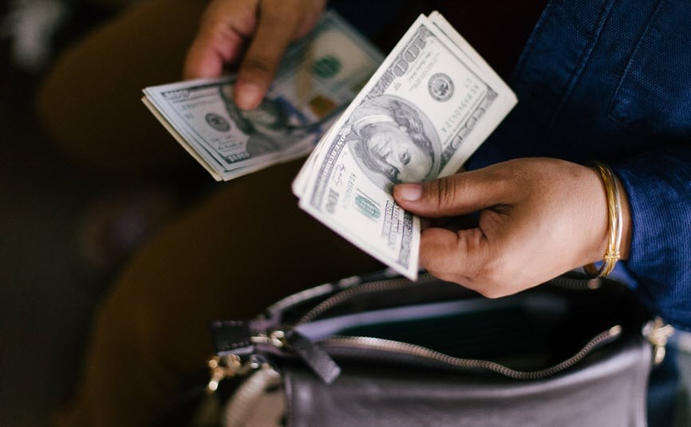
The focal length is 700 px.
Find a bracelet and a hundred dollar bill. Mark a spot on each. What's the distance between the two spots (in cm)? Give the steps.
Bracelet: at (613, 223), depth ≈ 32.9 cm
Hundred dollar bill: at (403, 140), depth ≈ 36.4 cm
Gap in the image plane ≈ 10.4 cm
Depth gap = 36.4 - 32.9 = 3.5 cm
Distance = sqrt(gap in the image plane^2 + depth gap^2) = sqrt(10.4^2 + 3.5^2) = 11.0 cm
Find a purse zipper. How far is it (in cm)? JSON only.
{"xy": [467, 363], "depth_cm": 36.4}
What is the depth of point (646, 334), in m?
0.383
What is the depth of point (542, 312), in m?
0.419
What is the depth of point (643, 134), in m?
0.357
